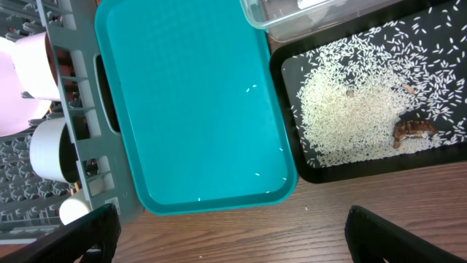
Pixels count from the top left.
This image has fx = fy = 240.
Given the gripper's current pointing direction, how far ahead of the fingertips is the black tray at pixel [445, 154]? Give it in cm. Answer: 17.2 cm
Determine the axial distance between the fingertips and the small cup at pixel [52, 152]. Give it in cm. Answer: 23.3 cm
